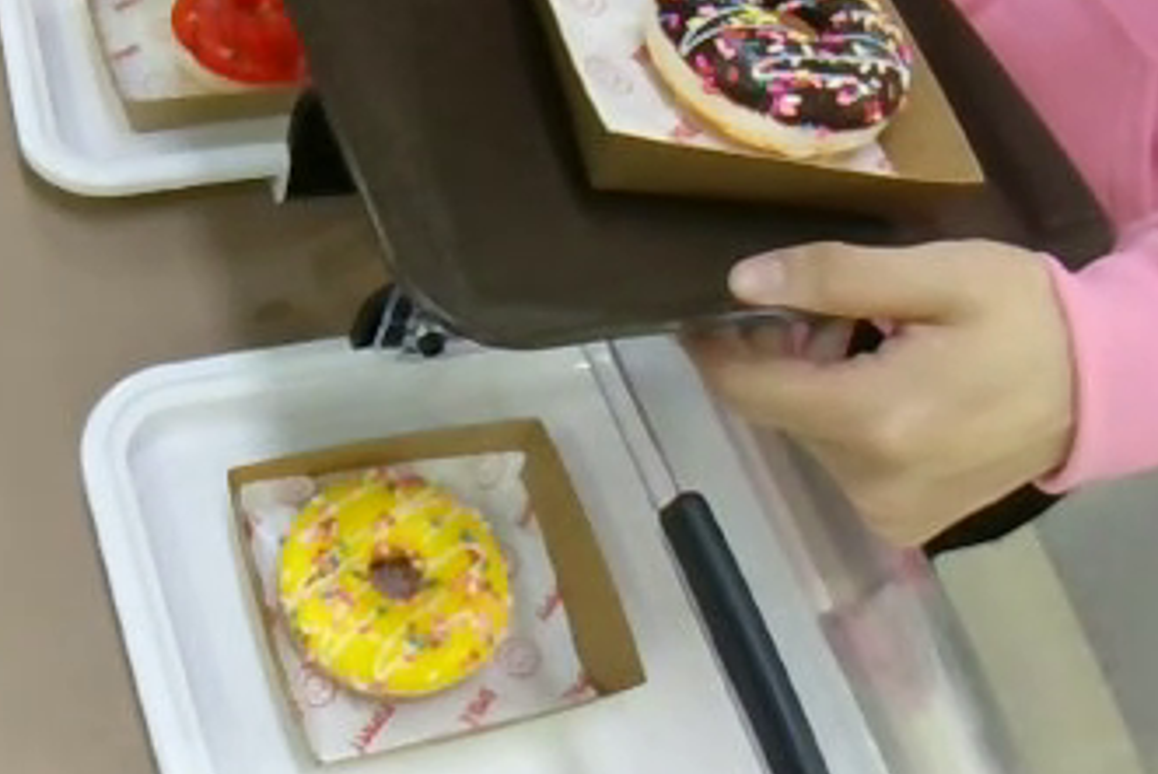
[request] Hey, which is nearer the camera, the sprinkled donut at (767, 36) or the red-glazed donut at (229, 19)?
Options: the sprinkled donut | the red-glazed donut
[reply] the sprinkled donut
[request] Hey, which is nearer the camera, the yellow donut at (393, 572) or the dark serving tray?
Options: the yellow donut | the dark serving tray
[reply] the dark serving tray
[request] What's the actual width across the yellow donut at (393, 572)?
Options: 19.2 cm | 9.2 cm
[reply] 9.2 cm
